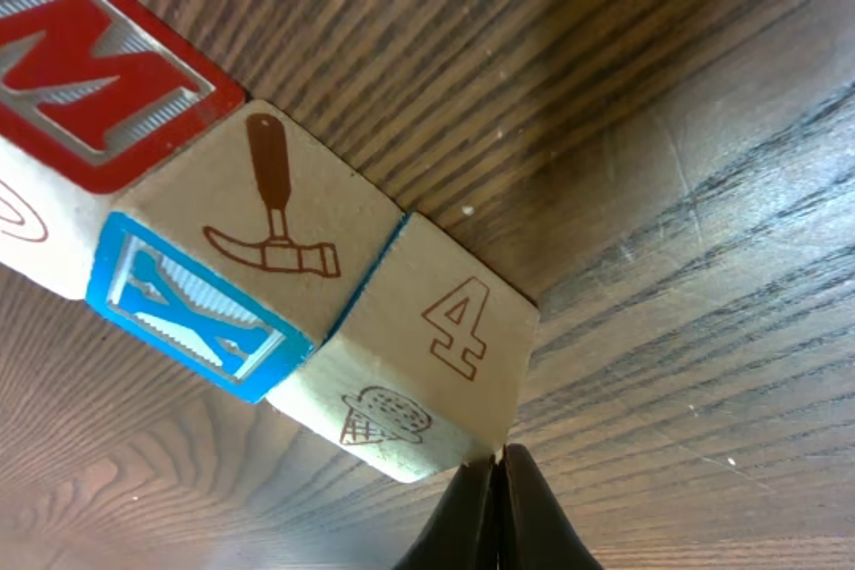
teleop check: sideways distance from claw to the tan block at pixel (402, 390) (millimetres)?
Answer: 14 millimetres left.
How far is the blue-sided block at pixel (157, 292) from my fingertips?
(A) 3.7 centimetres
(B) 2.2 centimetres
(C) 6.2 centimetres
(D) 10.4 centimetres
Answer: C
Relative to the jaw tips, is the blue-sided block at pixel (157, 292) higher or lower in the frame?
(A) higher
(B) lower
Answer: A
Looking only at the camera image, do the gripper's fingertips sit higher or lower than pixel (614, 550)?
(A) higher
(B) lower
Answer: A
